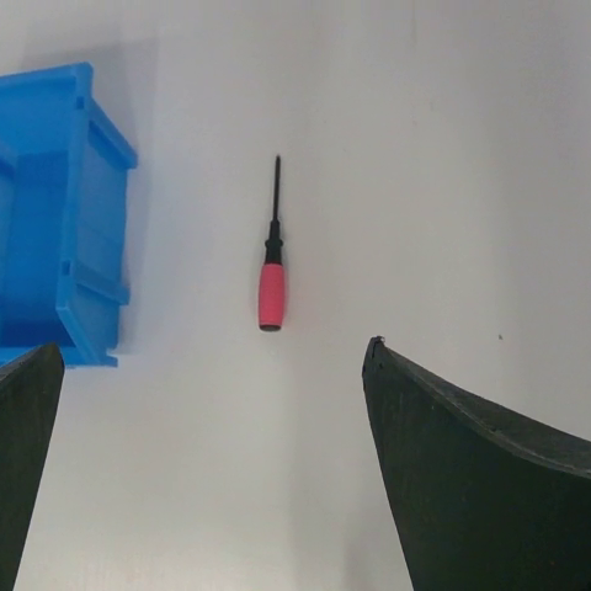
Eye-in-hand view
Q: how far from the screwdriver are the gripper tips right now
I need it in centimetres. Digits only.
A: 30.1
